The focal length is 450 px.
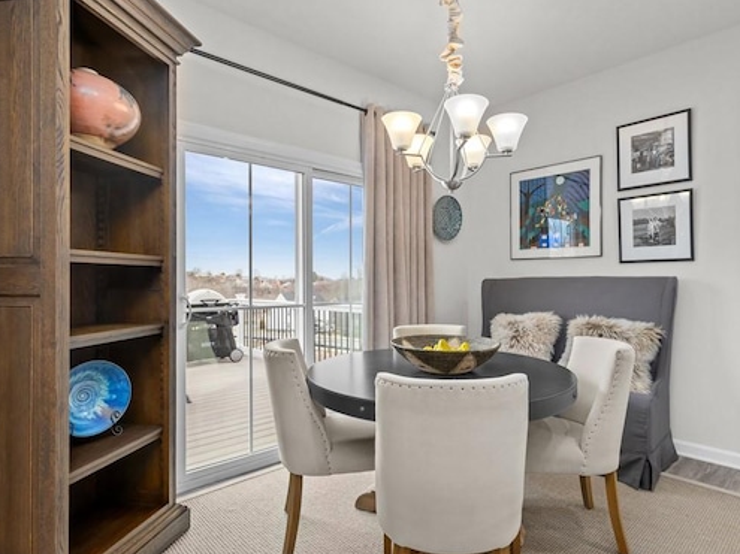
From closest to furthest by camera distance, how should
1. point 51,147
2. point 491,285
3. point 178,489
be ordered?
point 51,147 → point 178,489 → point 491,285

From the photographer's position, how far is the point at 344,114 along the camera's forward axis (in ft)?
11.1

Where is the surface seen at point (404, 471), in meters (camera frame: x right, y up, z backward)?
(0.11, -0.59, -1.36)

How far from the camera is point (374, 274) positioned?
11.1 ft

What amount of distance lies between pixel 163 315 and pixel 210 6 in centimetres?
184

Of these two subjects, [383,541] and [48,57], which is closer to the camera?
[48,57]

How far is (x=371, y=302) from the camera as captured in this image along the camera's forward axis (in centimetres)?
337

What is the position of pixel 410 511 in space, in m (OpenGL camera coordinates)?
(0.13, -0.72, -1.37)

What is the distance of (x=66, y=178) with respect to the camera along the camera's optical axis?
1.59m

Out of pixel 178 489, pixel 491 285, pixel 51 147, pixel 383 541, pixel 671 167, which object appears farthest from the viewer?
pixel 491 285

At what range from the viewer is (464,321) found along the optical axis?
4285 millimetres

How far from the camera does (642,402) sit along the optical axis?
2.55 meters

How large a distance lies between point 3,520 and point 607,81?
13.9 ft

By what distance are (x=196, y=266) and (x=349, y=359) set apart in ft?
3.56

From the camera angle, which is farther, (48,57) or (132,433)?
(132,433)

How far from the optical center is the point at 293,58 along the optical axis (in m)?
3.10

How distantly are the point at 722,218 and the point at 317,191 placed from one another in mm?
2683

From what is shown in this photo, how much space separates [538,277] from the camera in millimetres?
3762

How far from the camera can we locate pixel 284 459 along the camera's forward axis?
194 cm

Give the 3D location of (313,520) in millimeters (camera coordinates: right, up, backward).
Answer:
(-279, -1214, -2234)

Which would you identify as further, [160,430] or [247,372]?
[247,372]

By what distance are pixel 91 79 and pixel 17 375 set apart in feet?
3.61

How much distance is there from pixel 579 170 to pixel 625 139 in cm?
38
